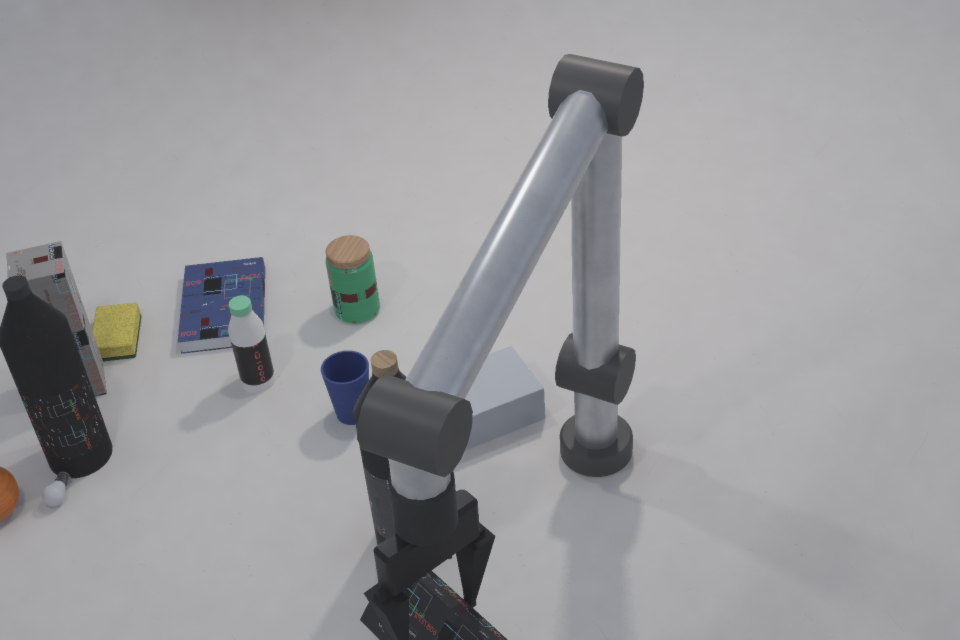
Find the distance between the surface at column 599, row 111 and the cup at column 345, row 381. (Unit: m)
0.65m
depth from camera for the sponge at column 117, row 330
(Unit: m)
2.00m
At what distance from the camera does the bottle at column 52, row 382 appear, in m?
1.71m
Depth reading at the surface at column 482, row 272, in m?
1.28m
